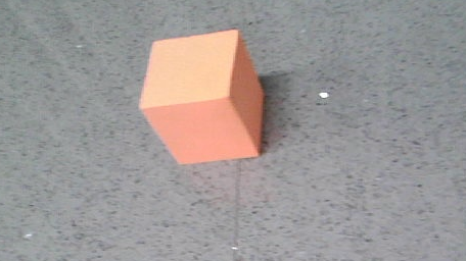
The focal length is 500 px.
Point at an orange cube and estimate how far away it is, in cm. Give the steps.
Pixel: (202, 91)
Opposite edges: (194, 36), (208, 160)
Span in pixels = √((208 - 194)² + (160 - 36)²) = 125 px
Actual span ≈ 8.5 cm
Distance = focal length × actual span / span in pixels = 500 × 8.5 / 125 = 34.0 cm
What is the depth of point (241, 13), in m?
0.444
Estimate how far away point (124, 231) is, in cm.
34.8
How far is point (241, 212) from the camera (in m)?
0.337
